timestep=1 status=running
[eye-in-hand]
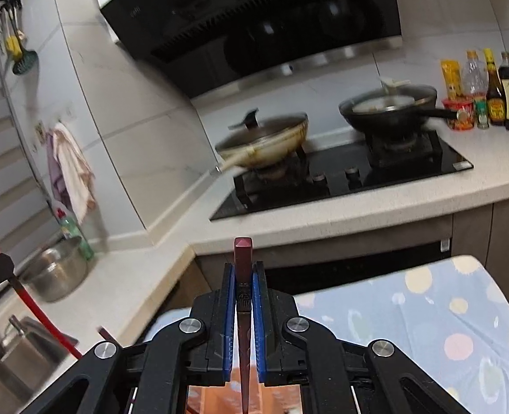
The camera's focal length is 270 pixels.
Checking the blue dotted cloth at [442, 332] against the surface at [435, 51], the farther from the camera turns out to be the surface at [435, 51].
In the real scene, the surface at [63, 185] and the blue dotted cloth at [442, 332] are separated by 101.1 centimetres, point to point.
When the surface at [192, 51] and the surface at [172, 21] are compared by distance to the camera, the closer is the surface at [172, 21].
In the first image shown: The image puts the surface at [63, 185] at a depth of 72.1 centimetres.
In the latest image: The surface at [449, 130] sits 78.1 centimetres from the camera.
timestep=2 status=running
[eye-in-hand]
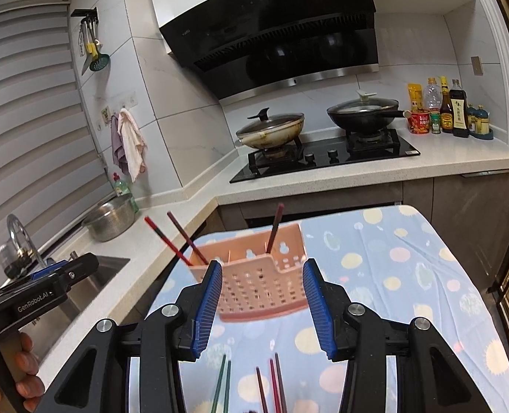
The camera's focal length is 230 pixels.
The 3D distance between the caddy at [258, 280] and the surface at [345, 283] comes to 17.7 centimetres.
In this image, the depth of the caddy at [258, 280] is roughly 33.7 centimetres.
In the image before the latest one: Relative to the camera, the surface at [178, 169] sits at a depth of 97.3 centimetres.
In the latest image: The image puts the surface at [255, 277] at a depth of 33.4 centimetres.
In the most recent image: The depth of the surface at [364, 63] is 85.7 centimetres.
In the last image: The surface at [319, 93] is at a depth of 107.7 centimetres.
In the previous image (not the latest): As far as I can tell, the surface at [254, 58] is 89.9 centimetres from the camera.
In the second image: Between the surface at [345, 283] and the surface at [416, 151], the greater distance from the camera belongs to the surface at [416, 151].
